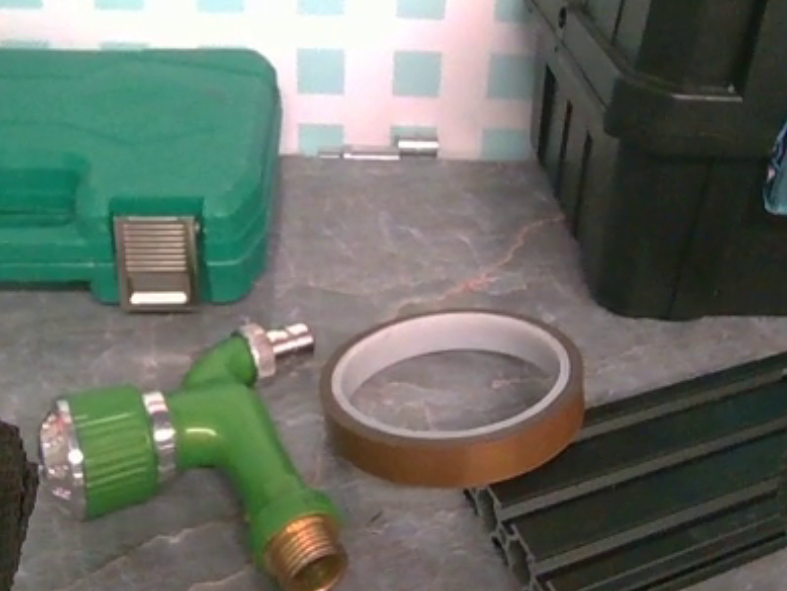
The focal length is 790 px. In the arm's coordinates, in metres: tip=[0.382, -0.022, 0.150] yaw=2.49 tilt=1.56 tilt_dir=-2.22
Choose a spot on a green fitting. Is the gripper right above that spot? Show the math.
Green fitting: pixel (116, 442)
Spot straight below the gripper: below the picture
Gap right in the picture: about -0.090 m
Gap up in the picture: about 0.111 m
Picture right, in the arm's axes = (cos(yaw), sin(yaw)) = (cos(2.49), sin(2.49)) = (-0.795, 0.606)
Picture up, in the arm's axes = (-sin(yaw), cos(yaw)) = (-0.606, -0.795)
Move = gap right * picture right + gap up * picture up = -0.090 * (-0.795, 0.606) + 0.111 * (-0.606, -0.795) = (0.004, -0.143) m
New position = tip + move = (0.382, -0.022) + (0.004, -0.143) = (0.386, -0.165) m
Length of the move = sqrt(0.004^2 + (-0.143)^2) = 0.143 m
Lined up (within 0.02 m)? 0.143 >= 0.02, so no
